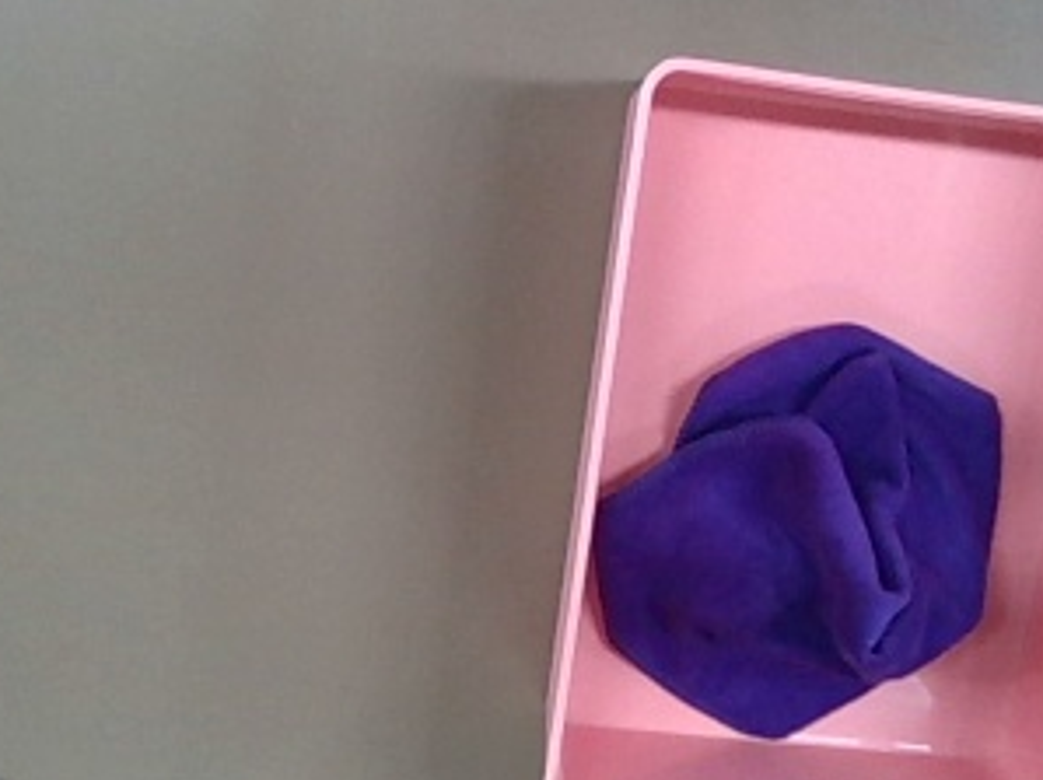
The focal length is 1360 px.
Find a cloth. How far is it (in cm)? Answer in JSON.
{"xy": [810, 529], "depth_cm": 58.1}
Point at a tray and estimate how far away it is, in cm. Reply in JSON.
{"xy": [876, 222], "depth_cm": 59.5}
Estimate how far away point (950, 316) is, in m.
0.604
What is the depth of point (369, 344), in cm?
59.7
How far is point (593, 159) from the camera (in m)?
0.585
